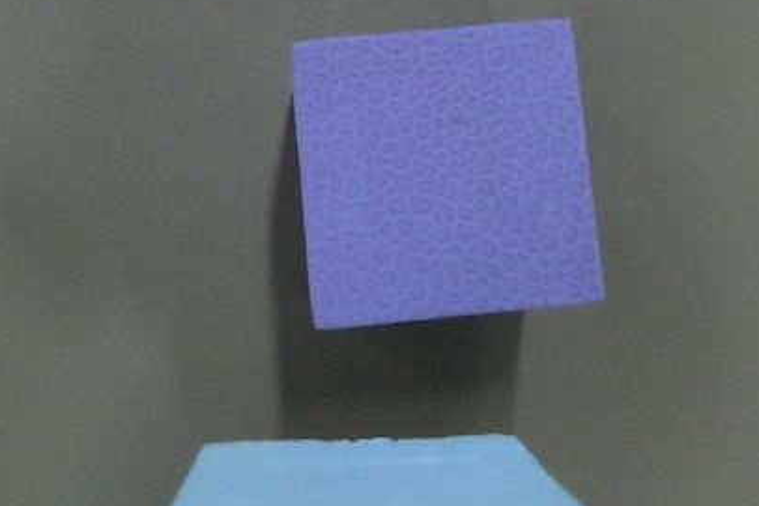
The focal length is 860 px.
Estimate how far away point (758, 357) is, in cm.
24.0
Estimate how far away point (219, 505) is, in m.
0.12
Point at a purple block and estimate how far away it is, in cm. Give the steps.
Position in the image: (440, 137)
Edges: (431, 30), (459, 314)
Apparent size = sqrt((459 - 431)^2 + (314 - 30)^2) = 285 px
Actual size ≈ 6.0 cm
Distance from the camera = focal length * actual size / apparent size = 860 * 6.0 / 285 = 18.1 cm
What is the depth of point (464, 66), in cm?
18.5
